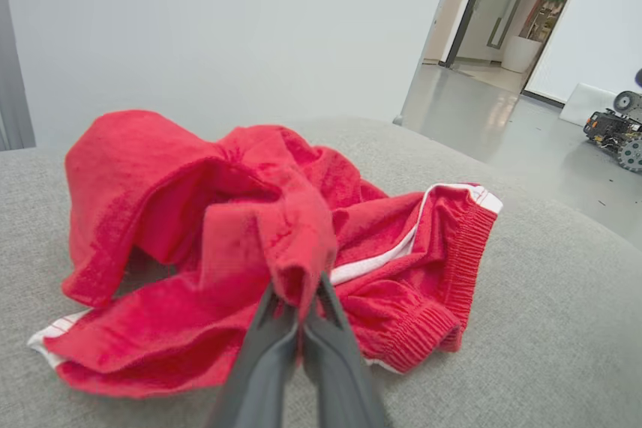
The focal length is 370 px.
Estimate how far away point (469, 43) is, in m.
3.965
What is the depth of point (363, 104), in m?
0.991
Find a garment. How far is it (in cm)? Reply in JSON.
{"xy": [249, 209], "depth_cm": 12.5}
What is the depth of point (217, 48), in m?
0.659
